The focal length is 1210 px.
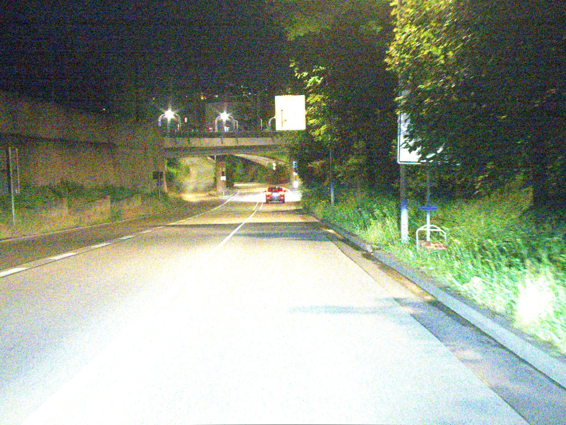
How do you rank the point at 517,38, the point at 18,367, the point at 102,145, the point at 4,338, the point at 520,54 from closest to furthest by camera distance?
1. the point at 18,367
2. the point at 4,338
3. the point at 517,38
4. the point at 520,54
5. the point at 102,145

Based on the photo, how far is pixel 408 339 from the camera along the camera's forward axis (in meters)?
12.5

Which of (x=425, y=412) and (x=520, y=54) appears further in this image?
(x=520, y=54)

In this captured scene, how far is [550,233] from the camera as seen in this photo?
2032cm

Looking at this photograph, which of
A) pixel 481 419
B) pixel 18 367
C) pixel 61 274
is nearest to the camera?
pixel 481 419

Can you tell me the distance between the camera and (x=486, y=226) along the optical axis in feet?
83.1

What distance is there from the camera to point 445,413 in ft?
27.7

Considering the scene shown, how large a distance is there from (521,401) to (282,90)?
2502 inches

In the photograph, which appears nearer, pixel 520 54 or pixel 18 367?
pixel 18 367

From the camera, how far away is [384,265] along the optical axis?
80.5ft

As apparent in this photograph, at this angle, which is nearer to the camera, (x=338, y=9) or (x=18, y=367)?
(x=18, y=367)

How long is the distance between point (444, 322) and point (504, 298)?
3.96 feet

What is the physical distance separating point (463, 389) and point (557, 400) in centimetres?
83

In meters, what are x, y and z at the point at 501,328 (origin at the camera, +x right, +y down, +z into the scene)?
(2.20, 1.16, 12.16)

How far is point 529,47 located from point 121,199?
174 ft

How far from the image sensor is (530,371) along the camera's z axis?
10263mm

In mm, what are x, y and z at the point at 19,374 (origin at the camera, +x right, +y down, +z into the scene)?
(-2203, 1342, 10146)

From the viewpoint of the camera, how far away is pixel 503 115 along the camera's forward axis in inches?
696

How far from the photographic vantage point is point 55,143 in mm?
63439

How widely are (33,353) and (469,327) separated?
504 cm

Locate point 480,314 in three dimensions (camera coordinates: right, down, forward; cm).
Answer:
(224, 115, 1373)

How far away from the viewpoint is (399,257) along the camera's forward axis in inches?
973

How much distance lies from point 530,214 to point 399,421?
15421 millimetres
